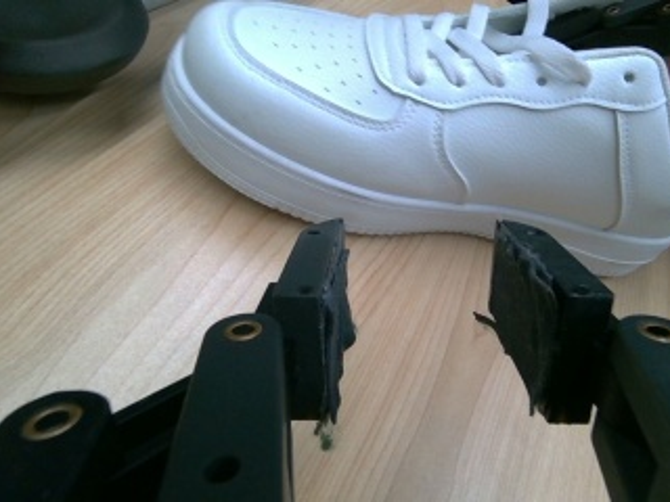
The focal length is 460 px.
Question: Guess how far pixel 547,42 is from the lens. [centimeters] No need to be exact. Say it as you would aloud.
Answer: sixteen centimetres

Question: Distance from pixel 547,42 to pixel 47,203 (centimeters)? No need to be exact. Say it as you would aloud.
Answer: twenty centimetres

Question: what depth is pixel 151,233 at
[centimeters] No need to be exact. Say it as you would aloud.
Answer: nineteen centimetres

Question: How far is pixel 76,185 from where the picture was taken (centimeters)? No need to be exact. Say it as you would aloud.
Answer: nineteen centimetres

Question: please estimate depth for pixel 528,162
[centimeters] No need to be exact. Say it as you would aloud.
Answer: eighteen centimetres

